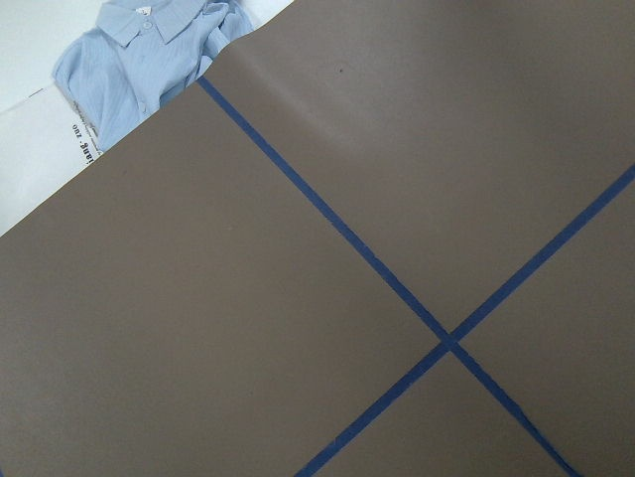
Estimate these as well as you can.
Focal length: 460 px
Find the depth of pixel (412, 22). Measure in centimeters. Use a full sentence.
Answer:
The camera sees pixel (412, 22) at a depth of 50.9 cm.
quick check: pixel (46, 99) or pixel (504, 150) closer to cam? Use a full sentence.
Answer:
Out of pixel (46, 99) and pixel (504, 150), closest to the camera is pixel (504, 150).
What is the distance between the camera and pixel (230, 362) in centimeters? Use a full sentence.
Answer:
The camera sees pixel (230, 362) at a depth of 43.3 cm.
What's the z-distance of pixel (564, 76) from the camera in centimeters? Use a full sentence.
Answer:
Pixel (564, 76) sits 46.2 cm from the camera.
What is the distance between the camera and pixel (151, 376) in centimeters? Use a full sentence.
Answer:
The camera depth at pixel (151, 376) is 44.1 cm.
